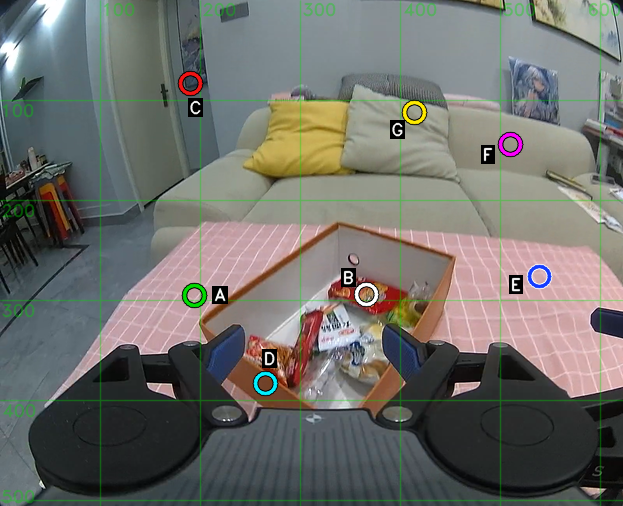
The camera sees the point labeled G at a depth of 101.7 centimeters.
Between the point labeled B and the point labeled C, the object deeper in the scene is the point labeled C.
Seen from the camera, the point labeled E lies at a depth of 48.3 centimeters.
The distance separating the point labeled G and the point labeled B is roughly 92.0 centimeters.
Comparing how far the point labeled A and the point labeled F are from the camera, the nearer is the point labeled A.
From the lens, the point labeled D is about 26.9 centimeters away.
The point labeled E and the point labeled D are 58.2 centimeters apart.
